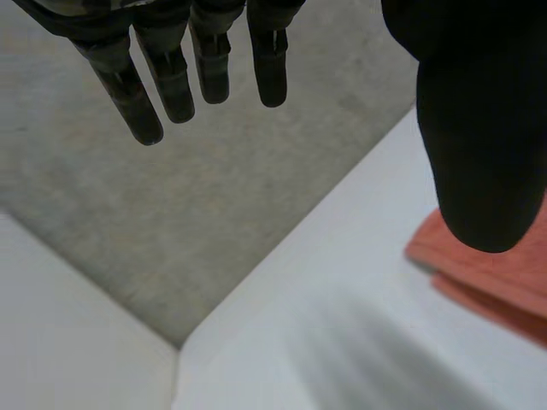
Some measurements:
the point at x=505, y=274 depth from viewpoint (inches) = 10.2
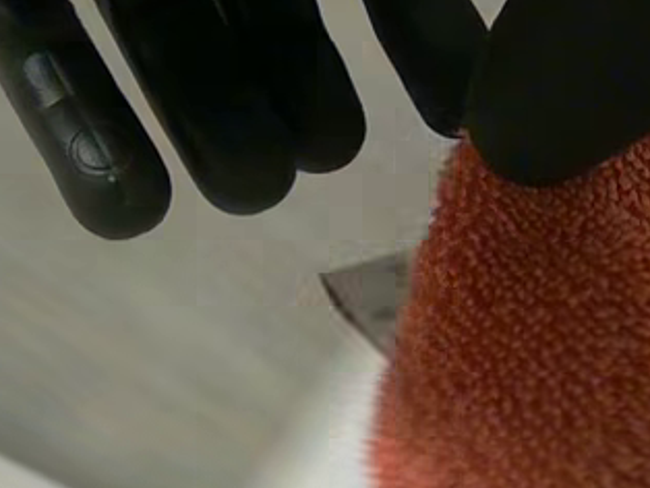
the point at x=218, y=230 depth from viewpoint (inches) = 22.9
